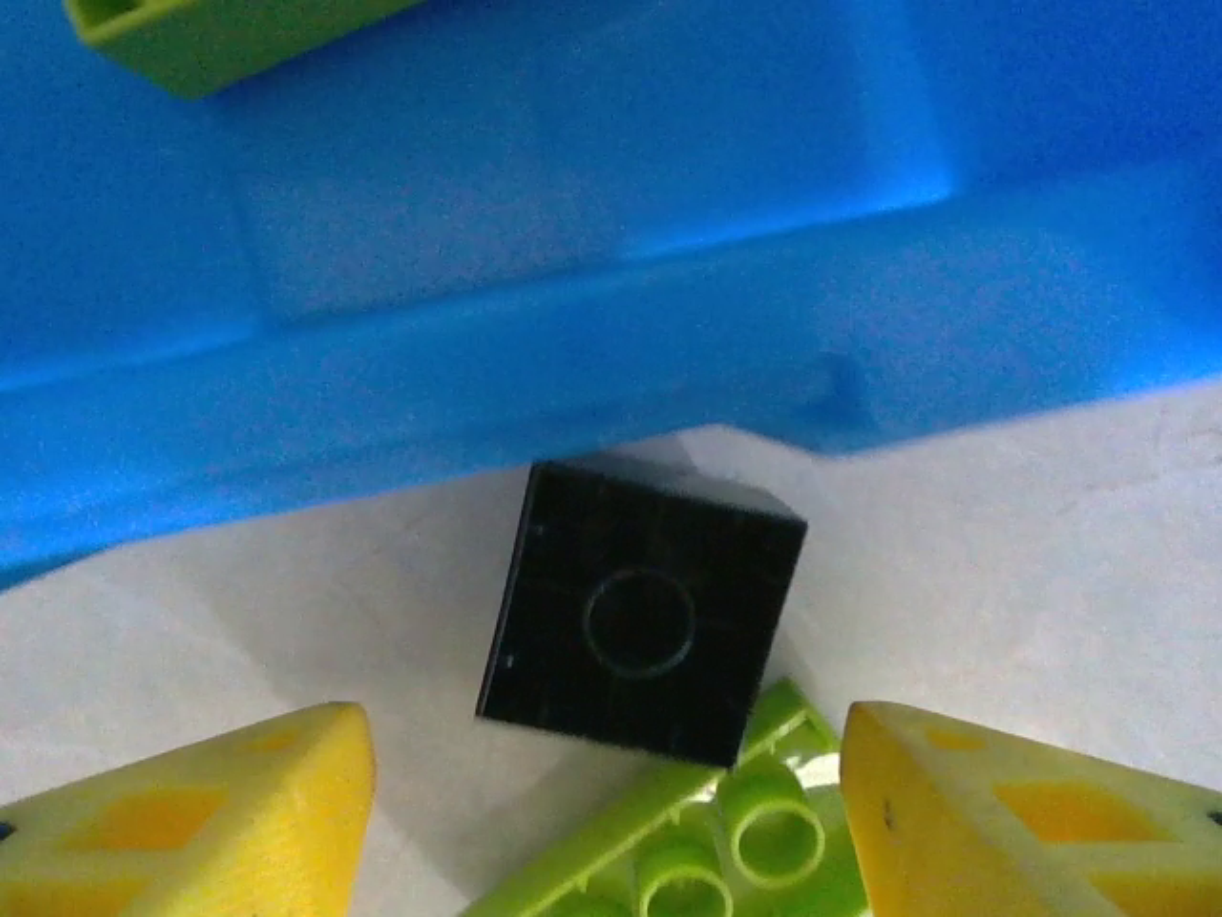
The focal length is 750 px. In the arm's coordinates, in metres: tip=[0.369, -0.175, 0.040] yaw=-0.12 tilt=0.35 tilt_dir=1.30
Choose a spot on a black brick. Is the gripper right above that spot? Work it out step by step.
Black brick: pixel (640, 616)
Spot straight below the gripper: (606, 744)
Gap right in the picture ≈ 0.004 m
Gap up in the picture ≈ 0.018 m
Picture right, in the arm's axes = (cos(yaw), sin(yaw)) = (cos(-0.12), sin(-0.12)) = (0.993, -0.120)
Picture up, in the arm's axes = (-sin(yaw), cos(yaw)) = (0.120, 0.993)
Move = gap right * picture right + gap up * picture up = 0.004 * (0.993, -0.120) + 0.018 * (0.120, 0.993) = (0.006, 0.017) m
New position = tip + move = (0.369, -0.175) + (0.006, 0.017) = (0.375, -0.158) m
Length of the move = sqrt(0.006^2 + 0.017^2) = 0.018 m
Lined up (within 0.02 m)? 0.018 < 0.02, so yes
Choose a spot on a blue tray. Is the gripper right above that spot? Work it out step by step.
Blue tray: pixel (575, 365)
Spot straight below the gripper: (606, 744)
Gap right in the picture ≈ -0.005 m
Gap up in the picture ≈ 0.046 m
Picture right, in the arm's axes = (cos(yaw), sin(yaw)) = (cos(-0.12), sin(-0.12)) = (0.993, -0.120)
Picture up, in the arm's axes = (-sin(yaw), cos(yaw)) = (0.120, 0.993)
Move = gap right * picture right + gap up * picture up = -0.005 * (0.993, -0.120) + 0.046 * (0.120, 0.993) = (0.001, 0.046) m
New position = tip + move = (0.369, -0.175) + (0.001, 0.046) = (0.370, -0.129) m
Length of the move = sqrt(0.001^2 + 0.046^2) = 0.046 m
Lined up (within 0.02 m)? 0.046 >= 0.02, so no
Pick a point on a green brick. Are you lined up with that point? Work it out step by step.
Green brick: pixel (716, 849)
Spot straight below the gripper: (606, 744)
Gap right in the picture ≈ 0.017 m
Gap up in the picture ≈ -0.022 m
Picture right, in the arm's axes = (cos(yaw), sin(yaw)) = (cos(-0.12), sin(-0.12)) = (0.993, -0.120)
Picture up, in the arm's axes = (-sin(yaw), cos(yaw)) = (0.120, 0.993)
Move = gap right * picture right + gap up * picture up = 0.017 * (0.993, -0.120) + (-0.022) * (0.120, 0.993) = (0.014, -0.024) m
New position = tip + move = (0.369, -0.175) + (0.014, -0.024) = (0.383, -0.199) m
Length of the move = sqrt(0.014^2 + (-0.024)^2) = 0.028 m
Lined up (within 0.02 m)? 0.028 >= 0.02, so no
